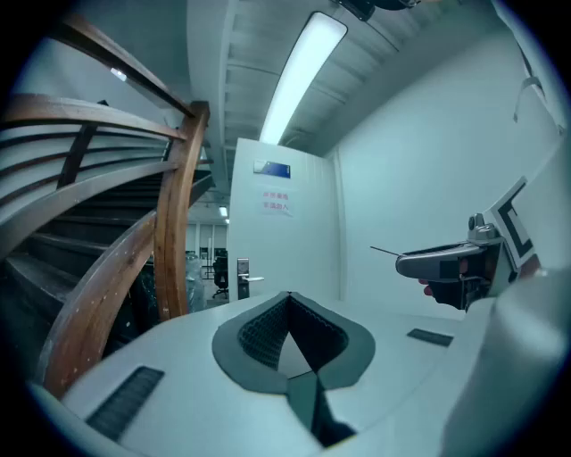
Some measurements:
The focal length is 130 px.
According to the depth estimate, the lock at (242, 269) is 31 inches from the camera.
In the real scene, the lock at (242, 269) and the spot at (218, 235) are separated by 144 inches, point to point.
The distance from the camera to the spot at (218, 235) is 154 inches.
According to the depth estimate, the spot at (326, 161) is 45 inches from the camera.
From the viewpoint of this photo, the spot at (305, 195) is 40 inches away.
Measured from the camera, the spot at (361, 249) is 36 inches away.
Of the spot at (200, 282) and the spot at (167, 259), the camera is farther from the spot at (200, 282).
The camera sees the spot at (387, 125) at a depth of 26 inches.
